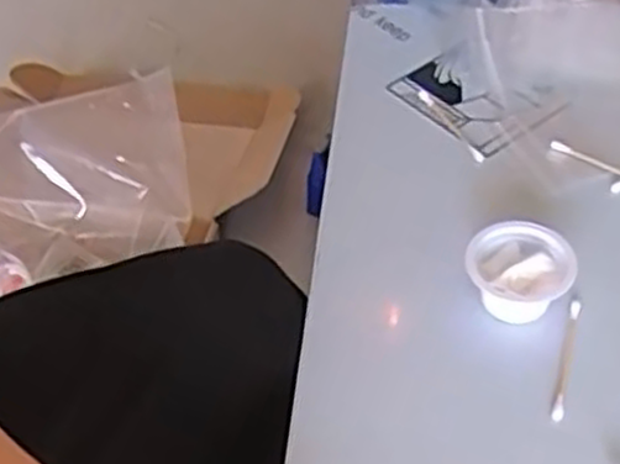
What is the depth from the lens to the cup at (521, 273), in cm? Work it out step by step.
Edges: (465, 271), (577, 271)
Real span across the view ~ 5.8 cm
Span in the image = 577 - 465 = 112 px
Focal length ~ 900 px
Depth = focal length * real span / span in the image = 900 * 5.8 / 112 = 46.6 cm
